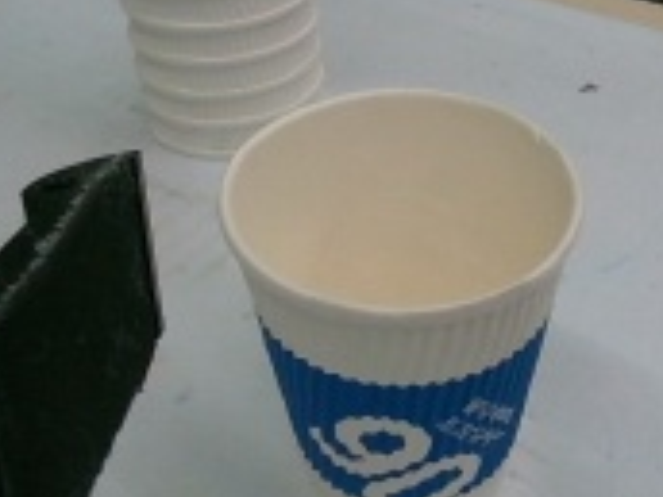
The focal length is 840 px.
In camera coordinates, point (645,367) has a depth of 25 cm.
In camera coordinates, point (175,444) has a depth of 24 cm.
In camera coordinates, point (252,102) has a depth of 34 cm.
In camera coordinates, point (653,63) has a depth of 40 cm.
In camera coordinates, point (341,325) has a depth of 16 cm.
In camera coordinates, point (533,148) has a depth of 18 cm.
